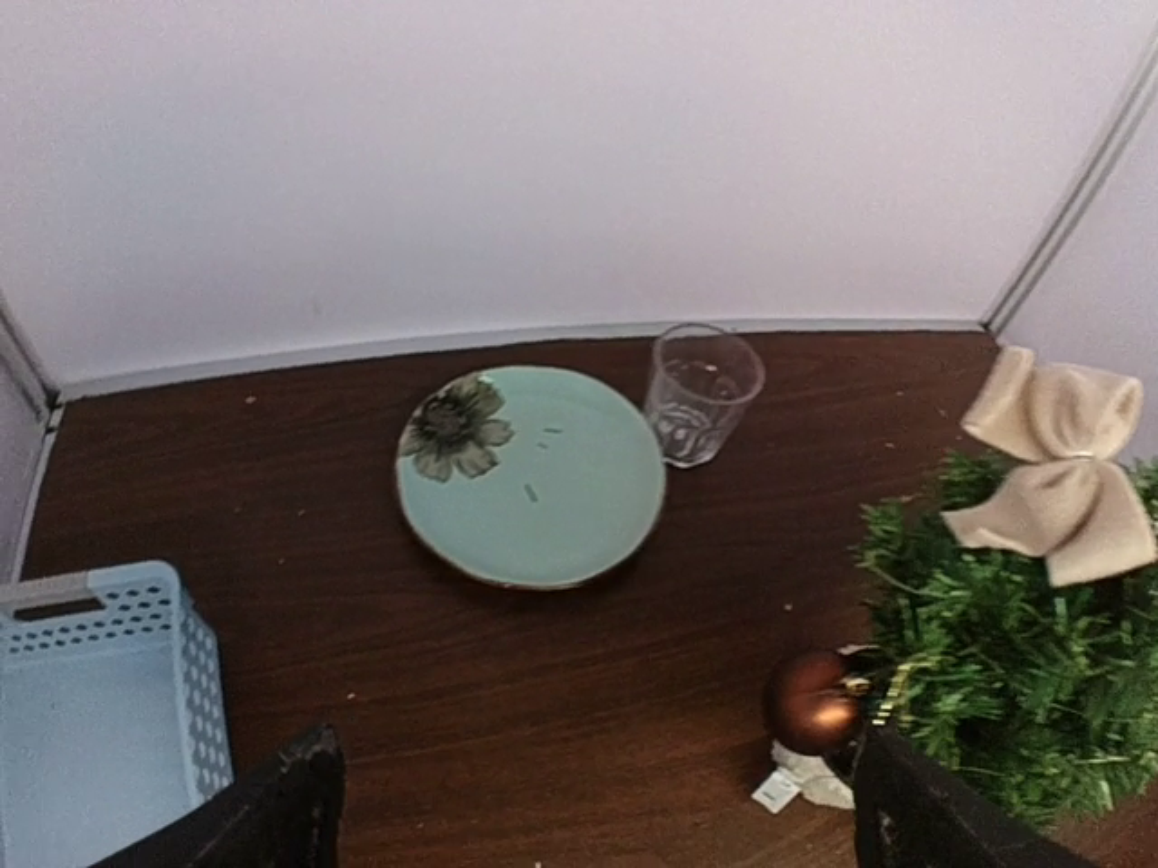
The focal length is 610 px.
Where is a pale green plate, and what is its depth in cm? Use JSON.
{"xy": [532, 472], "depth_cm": 45.2}
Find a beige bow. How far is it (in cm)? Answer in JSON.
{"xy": [1059, 472], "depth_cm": 18.3}
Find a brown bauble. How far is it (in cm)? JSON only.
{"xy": [816, 700], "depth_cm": 22.3}
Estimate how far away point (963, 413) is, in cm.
60.3
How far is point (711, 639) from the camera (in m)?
0.401
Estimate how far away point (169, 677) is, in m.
0.310
